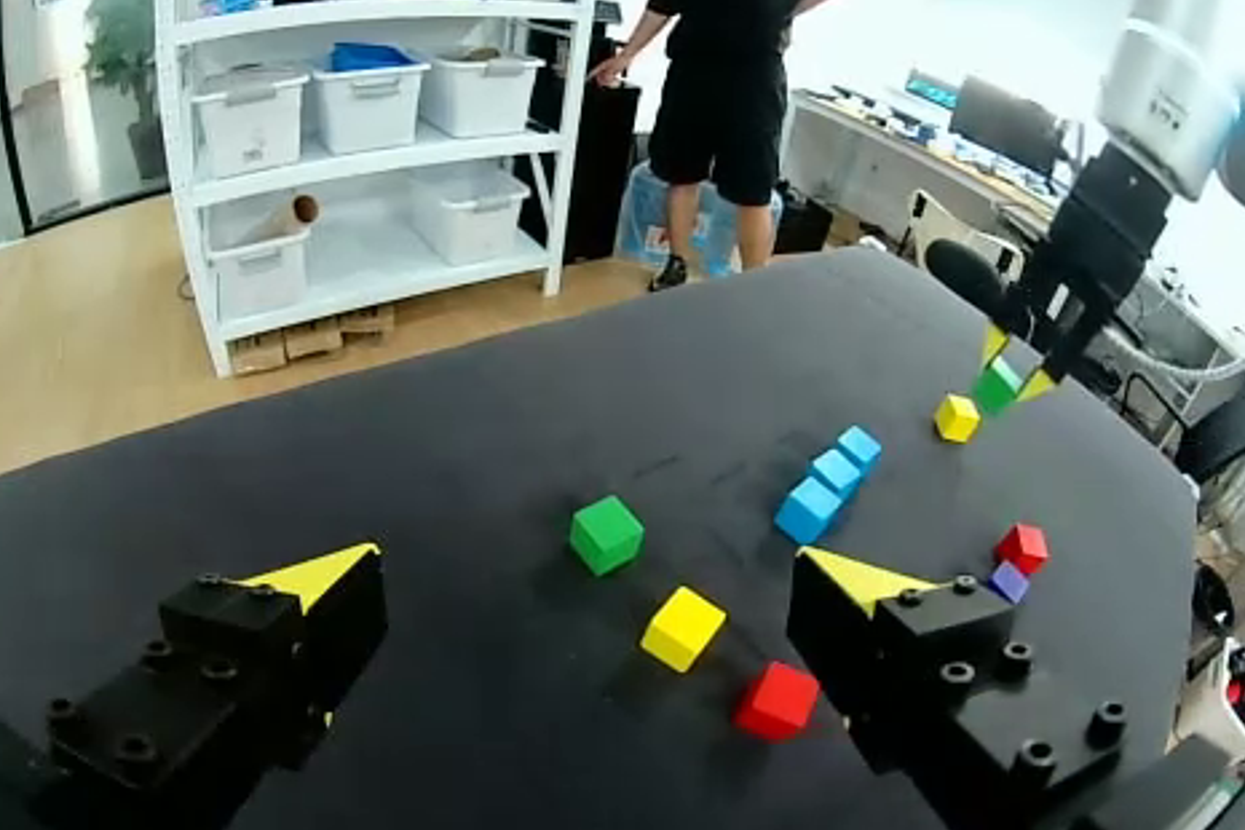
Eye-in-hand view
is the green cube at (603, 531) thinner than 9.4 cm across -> Yes
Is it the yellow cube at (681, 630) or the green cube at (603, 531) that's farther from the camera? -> The green cube
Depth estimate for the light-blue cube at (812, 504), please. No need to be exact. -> 33 cm
